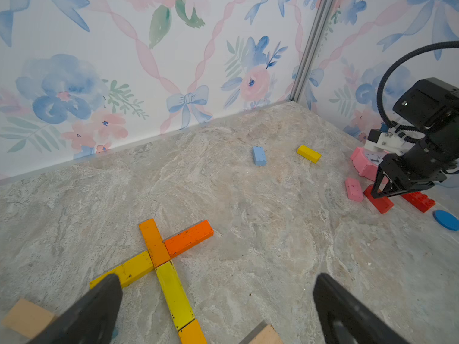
left/right shift for the yellow block at [177, 301]	Left: 6 cm.
the yellow block at [177, 301] forward separation from fingertips along the gripper's pointing direction	12 cm.
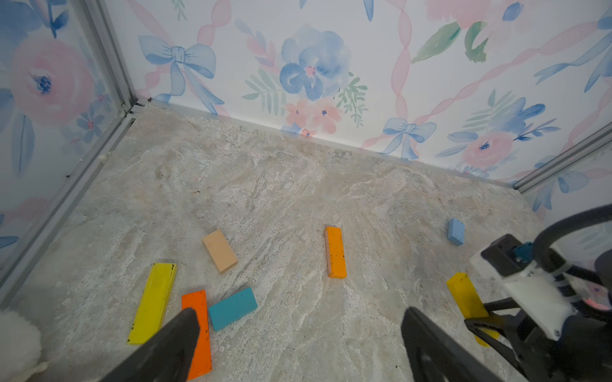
left/right shift for the teal block at [226, 312]	Left: 10 cm.
the teal block at [226, 312] forward separation from fingertips along the gripper's pointing direction	13 cm.
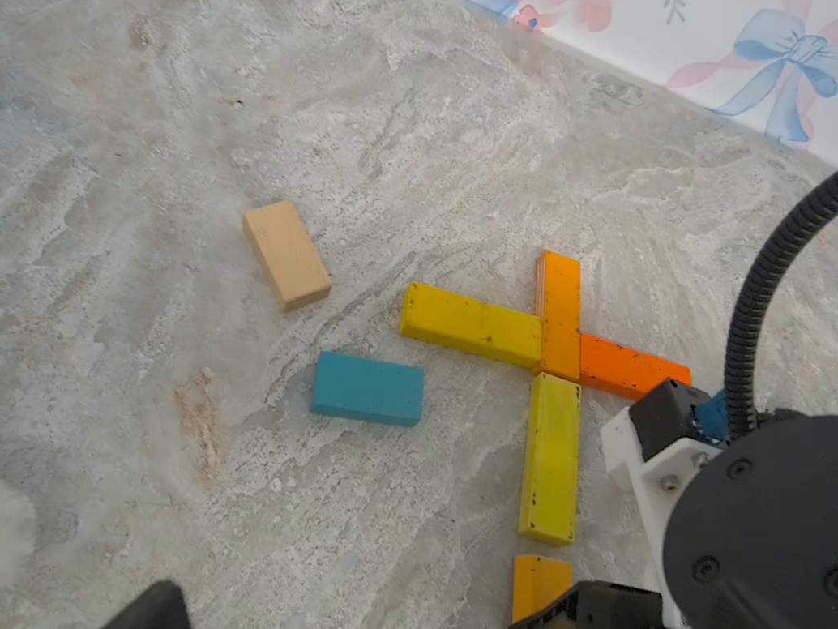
left/right shift for the yellow bar at [540, 579]	Right: 5 cm.
the orange block at [557, 305] forward separation from fingertips along the gripper's pointing direction	26 cm.
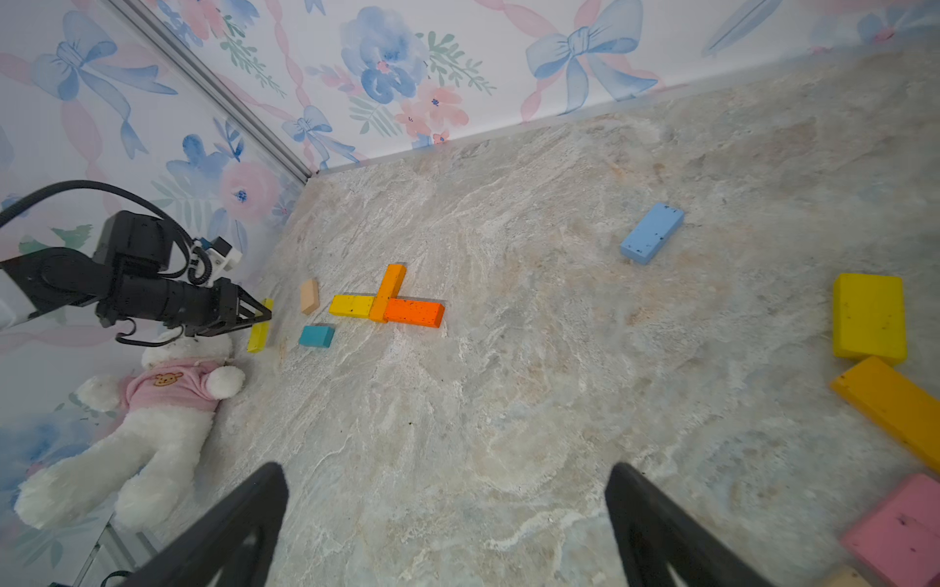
left/right shift for the light blue block at [641, 245]	Right: 20 cm.
the deep orange block at [416, 312] forward separation from fingertips along the gripper's pointing direction	33 cm.
